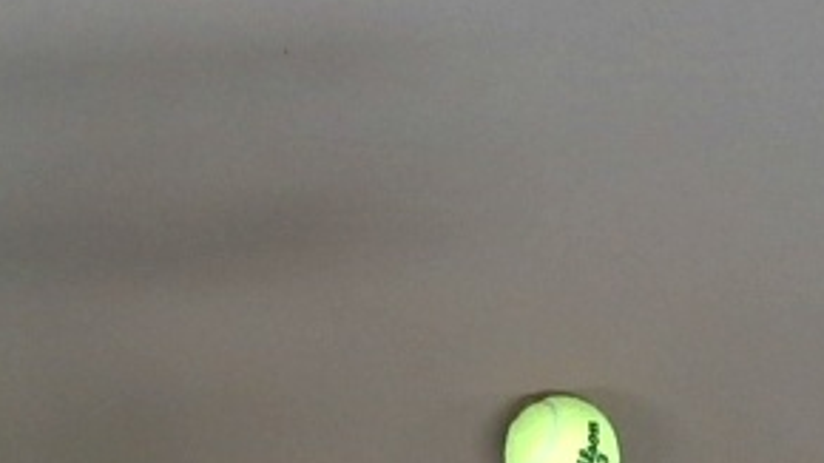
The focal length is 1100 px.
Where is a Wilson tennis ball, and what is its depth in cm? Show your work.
Pixel: (558, 441)
Endpoints: (504, 455), (618, 455)
Apparent size = 618 - 504 = 114 px
Real size ≈ 6.7 cm
Distance = focal length · real size / apparent size = 1100 · 6.7 / 114 = 64.6 cm
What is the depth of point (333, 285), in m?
0.669
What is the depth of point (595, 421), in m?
0.653
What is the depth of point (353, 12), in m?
0.628
